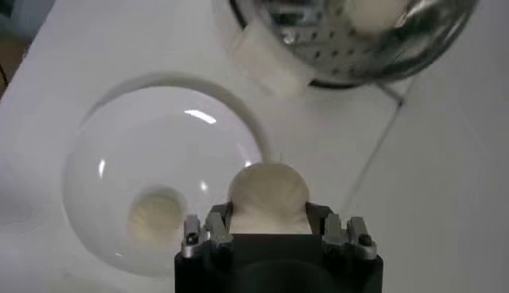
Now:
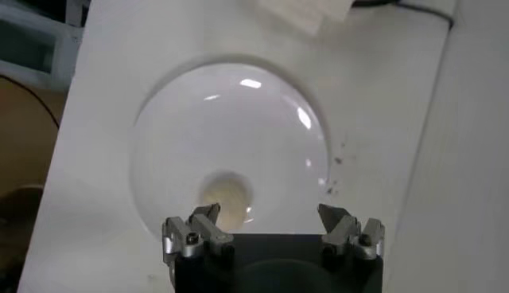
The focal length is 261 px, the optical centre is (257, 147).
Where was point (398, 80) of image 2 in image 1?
[345, 137]
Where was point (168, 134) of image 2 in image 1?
[113, 142]
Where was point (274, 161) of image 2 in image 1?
[213, 187]
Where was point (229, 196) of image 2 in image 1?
[161, 209]
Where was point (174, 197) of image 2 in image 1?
[106, 202]
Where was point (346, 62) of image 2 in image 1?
[302, 111]
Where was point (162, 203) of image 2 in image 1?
[92, 206]
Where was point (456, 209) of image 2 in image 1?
hidden
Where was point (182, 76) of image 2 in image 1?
[139, 91]
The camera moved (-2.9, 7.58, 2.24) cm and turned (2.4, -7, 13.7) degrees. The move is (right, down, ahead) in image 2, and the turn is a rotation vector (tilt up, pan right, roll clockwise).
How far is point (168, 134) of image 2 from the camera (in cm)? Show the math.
In image 1: (113, 142)
Lens distortion: small
Without the rotation = (113, 142) rotated by (-2.4, 7, -13.7) degrees = (156, 182)
Parallax in y = 182 - 134 = 48 px
Pixels from centre = 182 - 147 = 35 px
Depth = (focal length · move down - pixels from centre · move ahead) / parallax = (261 · 7.58 - 35 · 2.24) / 48 = (1978.38 - 78.4) / 48 = 1899.98 / 48 = 39.6 cm
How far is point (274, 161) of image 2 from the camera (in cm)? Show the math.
In image 1: (213, 187)
Lens distortion: small
Without the rotation = (213, 187) rotated by (-2.4, 7, -13.7) degrees = (257, 203)
Parallax in y = 203 - 161 = 42 px
Pixels from centre = 203 - 147 = 56 px
Depth = (focal length · move down - pixels from centre · move ahead) / parallax = (261 · 7.58 - 56 · 2.24) / 42 = (1978.38 - 125.44) / 42 = 1852.94 / 42 = 44.1 cm
